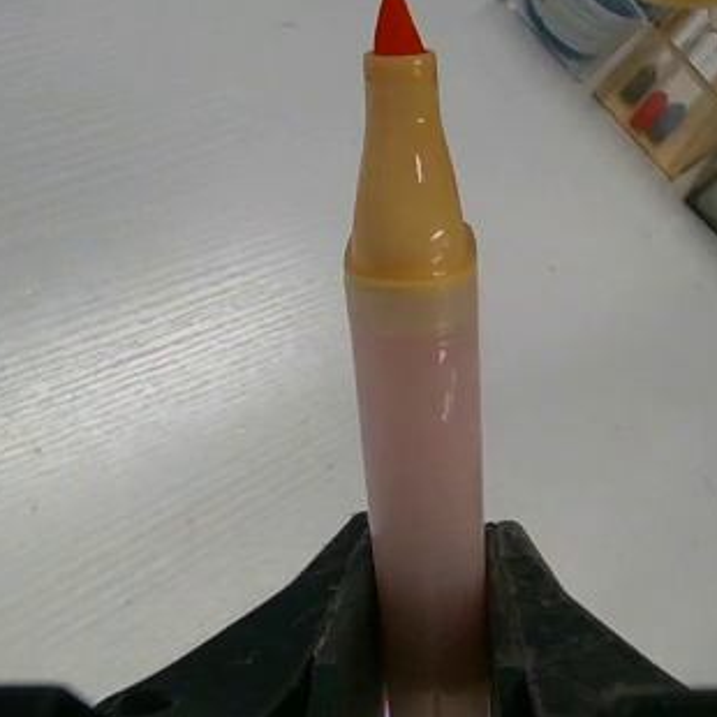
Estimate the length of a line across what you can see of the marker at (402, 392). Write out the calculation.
Real size ≈ 1.4 cm
Opposite edges: (356, 394), (479, 389)
Apparent size = √((479 − 356)² + (394 − 389)²) = 123 px
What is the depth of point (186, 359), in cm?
36.7
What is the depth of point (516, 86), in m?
0.514
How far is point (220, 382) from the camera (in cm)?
37.2
